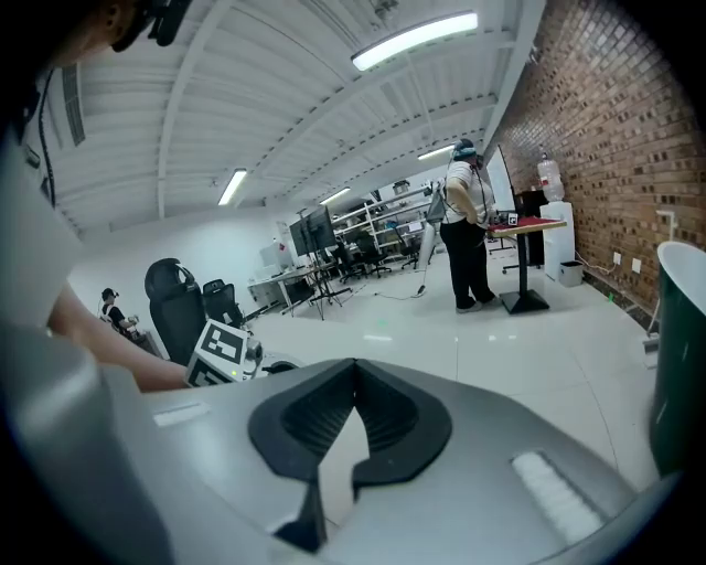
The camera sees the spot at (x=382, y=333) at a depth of 1.570 metres.
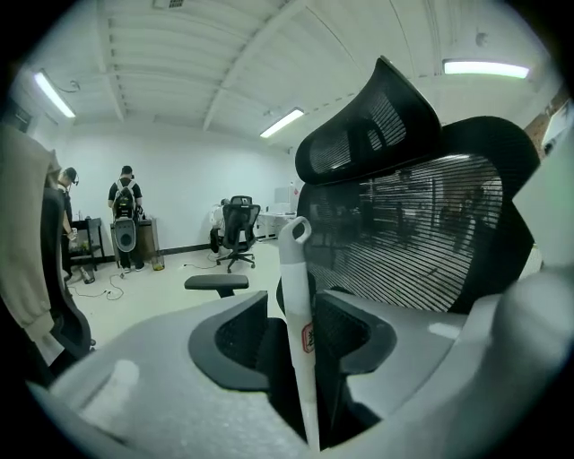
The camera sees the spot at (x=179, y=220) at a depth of 2.246 metres.
